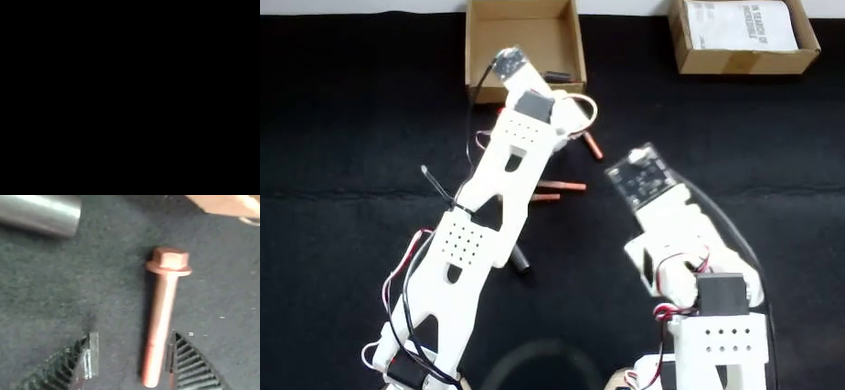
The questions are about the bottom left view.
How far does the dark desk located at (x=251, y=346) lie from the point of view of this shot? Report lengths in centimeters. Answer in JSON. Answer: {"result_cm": 17.2}
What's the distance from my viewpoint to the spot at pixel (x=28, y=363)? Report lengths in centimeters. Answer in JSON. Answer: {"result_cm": 12.3}
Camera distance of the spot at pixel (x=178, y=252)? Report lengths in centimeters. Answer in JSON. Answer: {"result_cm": 12.9}
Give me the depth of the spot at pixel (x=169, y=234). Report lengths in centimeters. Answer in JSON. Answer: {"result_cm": 13.4}
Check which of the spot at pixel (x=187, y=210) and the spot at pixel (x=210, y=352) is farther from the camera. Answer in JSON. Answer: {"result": "spot at pixel (x=210, y=352)"}
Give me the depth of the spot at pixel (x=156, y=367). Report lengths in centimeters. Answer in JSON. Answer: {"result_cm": 14.5}
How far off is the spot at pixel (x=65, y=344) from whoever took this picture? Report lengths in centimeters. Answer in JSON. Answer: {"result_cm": 12.7}
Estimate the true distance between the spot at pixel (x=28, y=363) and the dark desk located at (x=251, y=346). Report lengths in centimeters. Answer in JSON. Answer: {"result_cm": 12.7}
